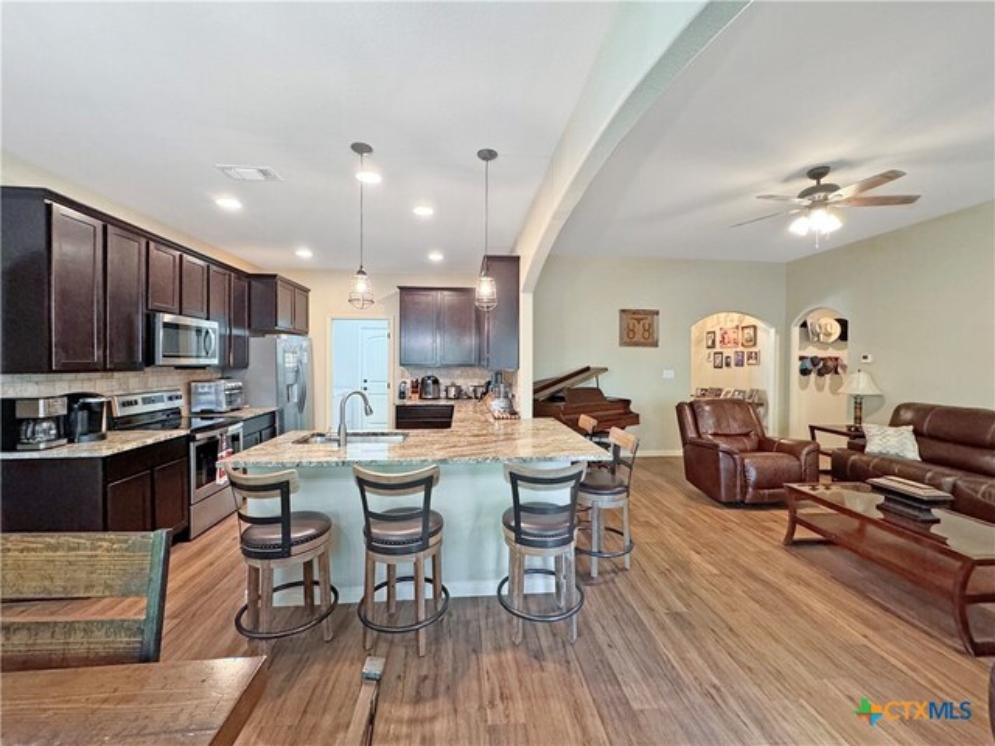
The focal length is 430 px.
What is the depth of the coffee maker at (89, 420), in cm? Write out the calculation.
Endpoints: (89, 392), (89, 441)
Real span ≈ 32.8 cm
Apparent span = 441 - 392 = 49 px
Distance = focal length · real span / apparent span = 430 · 32.8 / 49 = 287.8 cm
